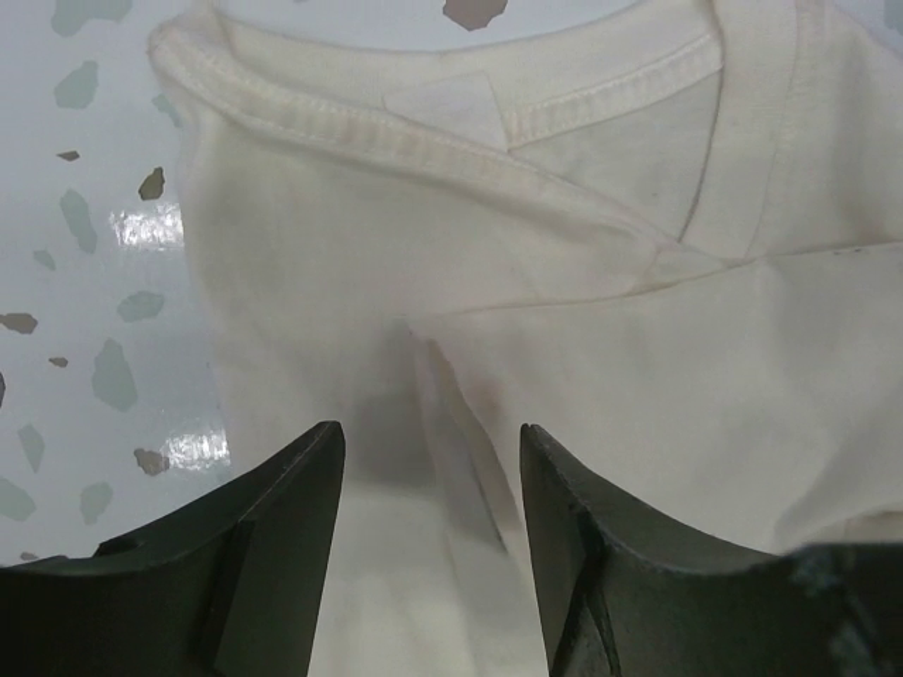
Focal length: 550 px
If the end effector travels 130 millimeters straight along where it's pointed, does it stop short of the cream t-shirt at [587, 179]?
No

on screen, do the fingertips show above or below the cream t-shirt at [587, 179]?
Below

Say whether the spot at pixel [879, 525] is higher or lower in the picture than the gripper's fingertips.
Lower

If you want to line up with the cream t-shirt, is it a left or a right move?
Right

